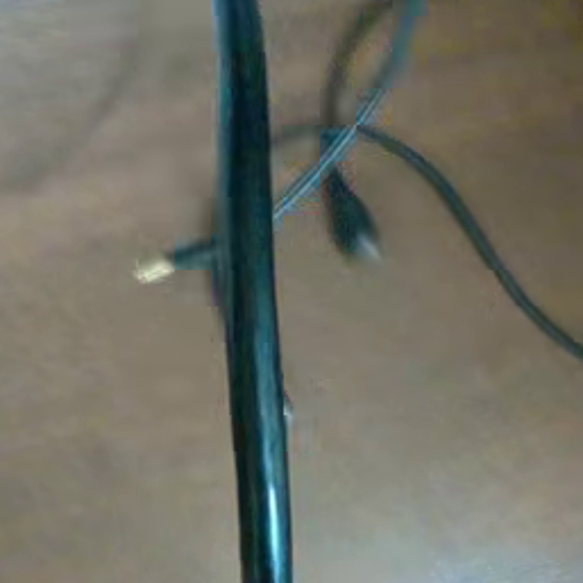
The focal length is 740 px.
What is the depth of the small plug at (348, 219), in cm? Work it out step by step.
Actual size ≈ 5.3 cm
Endpoints: (327, 177), (369, 260)
Size in the image = √((369 − 327)² + (260 − 177)²) = 93 px
Distance = focal length × actual size ÷ size in the image = 740 × 5.3 ÷ 93 = 42.2 cm
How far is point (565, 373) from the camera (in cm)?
41.5
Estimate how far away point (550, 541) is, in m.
0.399
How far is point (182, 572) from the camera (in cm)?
36.9
